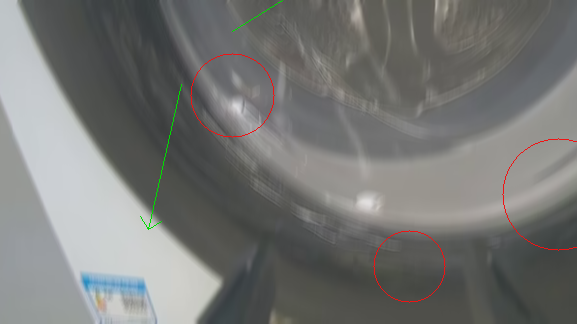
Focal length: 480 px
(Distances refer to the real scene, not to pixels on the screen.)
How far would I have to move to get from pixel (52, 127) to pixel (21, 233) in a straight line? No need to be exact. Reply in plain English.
Just about 0.43 metres.

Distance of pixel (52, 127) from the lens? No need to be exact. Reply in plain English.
The camera is 0.41 metres from pixel (52, 127).

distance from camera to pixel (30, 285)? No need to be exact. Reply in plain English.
Close to 0.69 metres.

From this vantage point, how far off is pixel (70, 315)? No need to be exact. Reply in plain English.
Maybe 0.64 metres.

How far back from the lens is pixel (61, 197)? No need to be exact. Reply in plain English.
Its depth is about 0.46 metres.

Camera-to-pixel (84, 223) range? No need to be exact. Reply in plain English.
I'd estimate 0.47 metres.

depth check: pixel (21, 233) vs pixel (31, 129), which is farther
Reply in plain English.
It's pixel (21, 233).

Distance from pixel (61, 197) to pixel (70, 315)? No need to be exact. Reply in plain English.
Close to 0.25 metres.

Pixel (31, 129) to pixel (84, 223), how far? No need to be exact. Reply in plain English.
0.10 metres

